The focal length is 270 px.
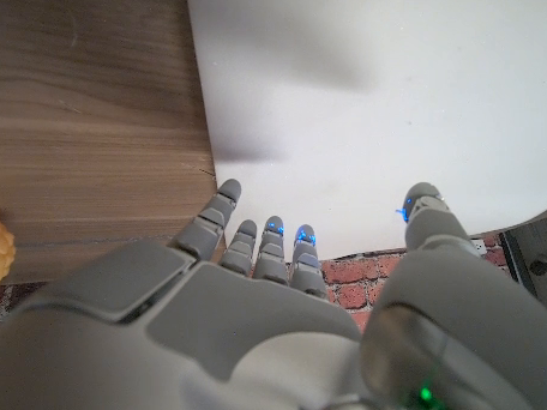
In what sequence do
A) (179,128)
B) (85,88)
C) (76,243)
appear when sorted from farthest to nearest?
(76,243) > (179,128) > (85,88)

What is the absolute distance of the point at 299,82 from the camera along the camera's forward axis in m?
0.183

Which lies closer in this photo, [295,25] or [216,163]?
[295,25]

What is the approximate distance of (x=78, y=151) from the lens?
0.228 metres

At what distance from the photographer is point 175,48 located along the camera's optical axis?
0.514 feet

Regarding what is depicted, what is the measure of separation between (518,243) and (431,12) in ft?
7.296

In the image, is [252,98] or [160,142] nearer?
[252,98]

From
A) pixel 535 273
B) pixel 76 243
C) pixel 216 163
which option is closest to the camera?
pixel 216 163

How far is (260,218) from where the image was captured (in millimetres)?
391

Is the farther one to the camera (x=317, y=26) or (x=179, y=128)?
(x=179, y=128)

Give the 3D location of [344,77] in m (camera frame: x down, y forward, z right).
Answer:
(-0.080, 0.182, 0.049)

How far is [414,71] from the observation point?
18.1 centimetres

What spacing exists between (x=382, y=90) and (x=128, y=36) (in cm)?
16.1

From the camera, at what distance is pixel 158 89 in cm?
18.1

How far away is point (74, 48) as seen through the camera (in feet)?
0.503

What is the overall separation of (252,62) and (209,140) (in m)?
0.083

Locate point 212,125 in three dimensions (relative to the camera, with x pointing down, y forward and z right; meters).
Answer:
(-0.055, 0.209, -0.044)

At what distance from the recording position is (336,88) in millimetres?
190

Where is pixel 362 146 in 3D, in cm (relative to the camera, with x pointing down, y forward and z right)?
(-5.2, 25.7, 8.9)

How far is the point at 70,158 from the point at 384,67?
25.1 centimetres

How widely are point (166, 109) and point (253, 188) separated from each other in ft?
0.435

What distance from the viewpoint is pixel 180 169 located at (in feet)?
0.875

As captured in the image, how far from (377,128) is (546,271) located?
2105 mm
